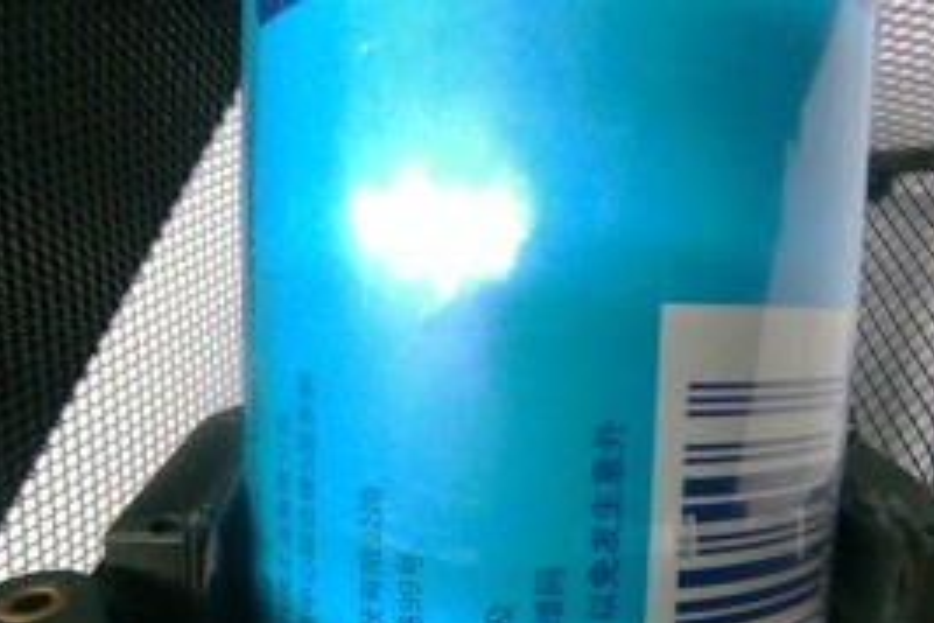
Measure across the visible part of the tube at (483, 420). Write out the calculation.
Real span ≈ 5.4 cm
Endpoints: (246, 420), (844, 420)
Span in the image = 844 - 246 = 598 px
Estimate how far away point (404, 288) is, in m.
0.058
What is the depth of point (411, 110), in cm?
5.6
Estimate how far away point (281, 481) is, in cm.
6.7
